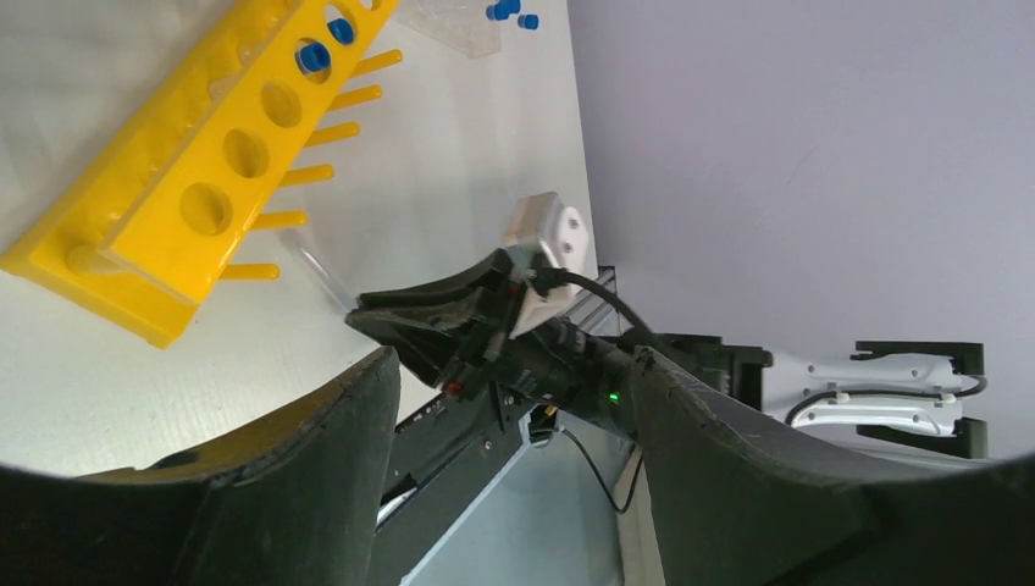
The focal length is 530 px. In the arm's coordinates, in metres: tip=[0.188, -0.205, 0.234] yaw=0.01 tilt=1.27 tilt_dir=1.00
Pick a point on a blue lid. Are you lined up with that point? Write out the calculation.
Blue lid: pixel (339, 27)
Spot straight below the gripper: (121, 343)
Error right in the image: about 0.055 m
Error up in the image: about 0.163 m
Image right, in the arm's axes = (cos(yaw), sin(yaw)) = (cos(0.01), sin(0.01)) = (1.000, 0.010)
Image up, in the arm's axes = (-sin(yaw), cos(yaw)) = (-0.010, 1.000)
Move = error right * image right + error up * image up = 0.055 * (1.000, 0.010) + 0.163 * (-0.010, 1.000) = (0.053, 0.164) m
New position = tip + move = (0.188, -0.205) + (0.053, 0.164) = (0.241, -0.041) m
Distance to move = sqrt(0.053^2 + 0.164^2) = 0.172 m
Lined up (within 0.02 m)? 0.172 >= 0.02, so no
